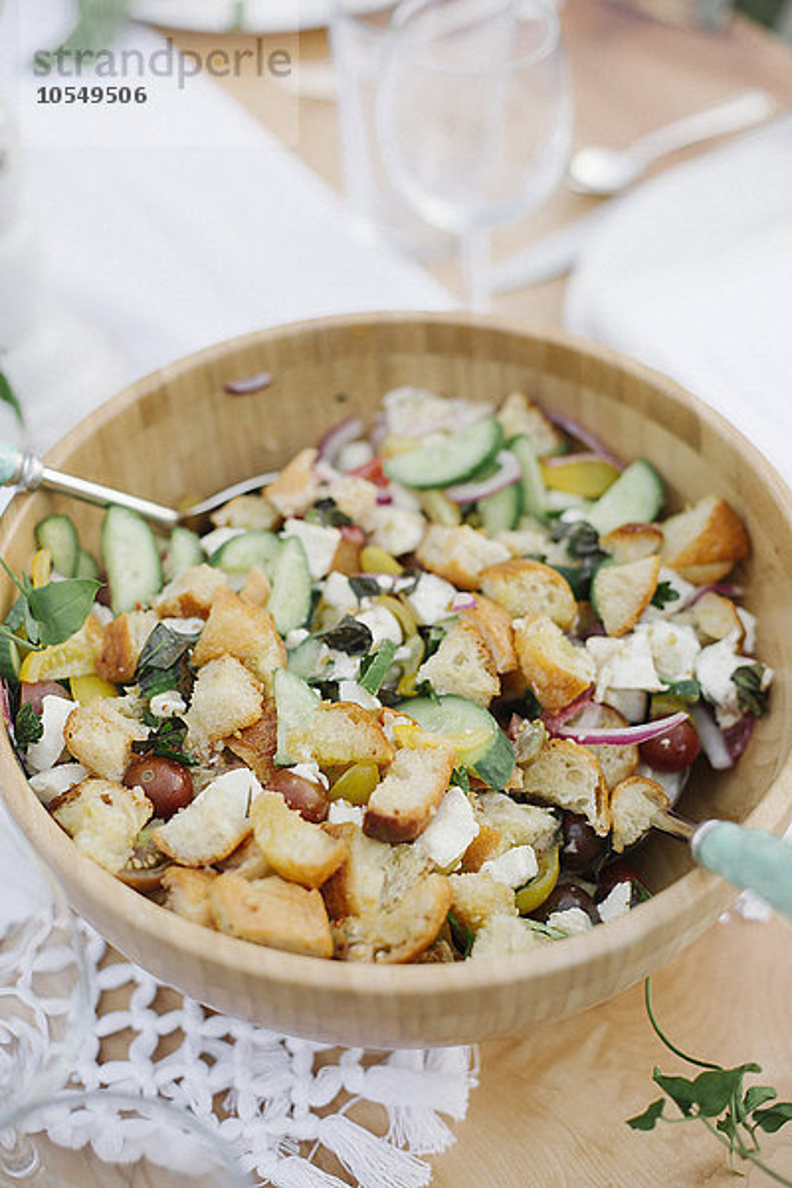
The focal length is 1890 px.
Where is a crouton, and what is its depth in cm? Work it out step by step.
Pixel: (272, 913)
Endpoints: (210, 891), (331, 935)
Apparent span = sqrt((331 - 210)**2 + (935 - 891)**2) = 129 px
Physical span ~ 4.2 cm
Distance from the camera = focal length * physical span / apparent span = 1890 * 4.2 / 129 = 61.5 cm
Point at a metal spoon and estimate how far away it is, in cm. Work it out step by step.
Pixel: (660, 143)
Endpoints: (569, 183), (773, 99)
Apparent span = sqrt((773 - 569)**2 + (183 - 99)**2) = 221 px
Physical span ~ 12.7 cm
Distance from the camera = focal length * physical span / apparent span = 1890 * 12.7 / 221 = 108.6 cm
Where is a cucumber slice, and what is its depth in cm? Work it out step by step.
Pixel: (466, 719)
Endpoints: (408, 697), (513, 769)
Apparent span = sqrt((513 - 408)**2 + (769 - 697)**2) = 127 px
Physical span ~ 4.7 cm
Distance from the camera = focal length * physical span / apparent span = 1890 * 4.7 / 127 = 69.9 cm
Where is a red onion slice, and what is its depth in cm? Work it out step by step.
Pixel: (622, 733)
Endpoints: (561, 737), (701, 741)
Apparent span = sqrt((701 - 561)**2 + (741 - 737)**2) = 140 px
Physical span ~ 5.4 cm
Distance from the camera = focal length * physical span / apparent span = 1890 * 5.4 / 140 = 72.9 cm
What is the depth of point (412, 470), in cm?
81.5
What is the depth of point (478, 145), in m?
1.014
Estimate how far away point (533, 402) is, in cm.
83.1
